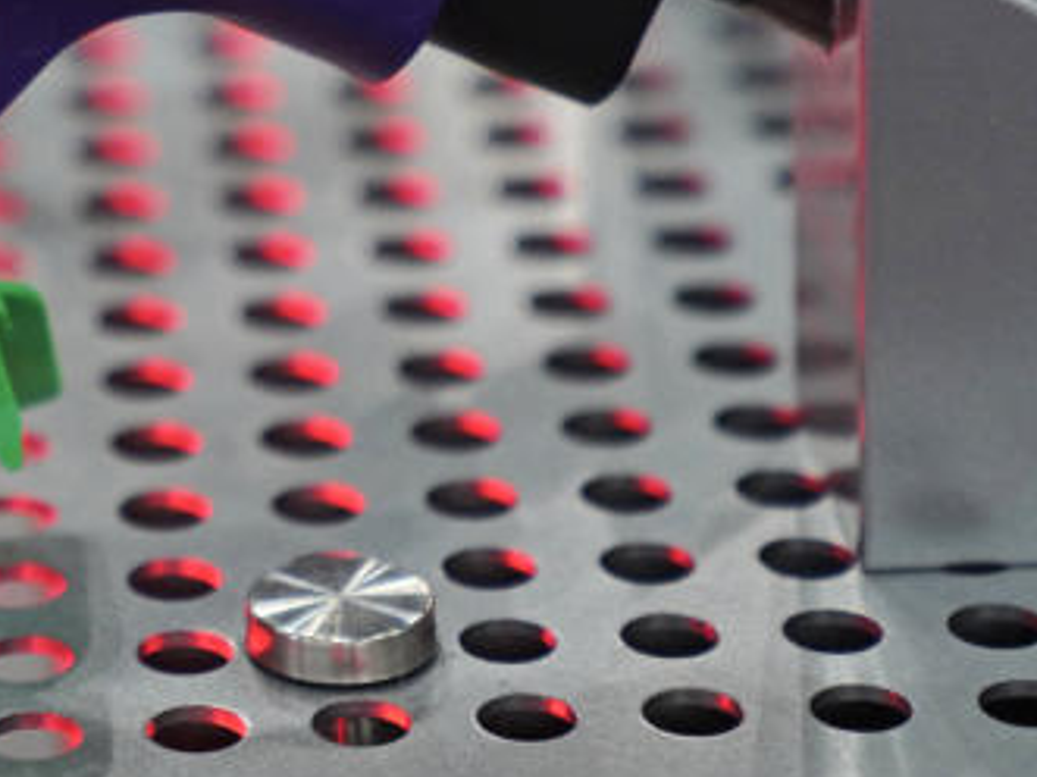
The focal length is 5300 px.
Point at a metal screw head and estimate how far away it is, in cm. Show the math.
Position in the image: (343, 621)
Edges: (252, 618), (437, 621)
Apparent span = √((437 - 252)² + (621 - 618)²) = 185 px
Physical span ≈ 1.9 cm
Depth = focal length · physical span / apparent span = 5300 · 1.9 / 185 = 54.4 cm
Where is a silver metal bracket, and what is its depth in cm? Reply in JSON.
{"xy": [1019, 230], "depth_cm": 53.9}
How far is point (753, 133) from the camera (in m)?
0.652
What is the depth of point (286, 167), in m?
0.656
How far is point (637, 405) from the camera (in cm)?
58.9
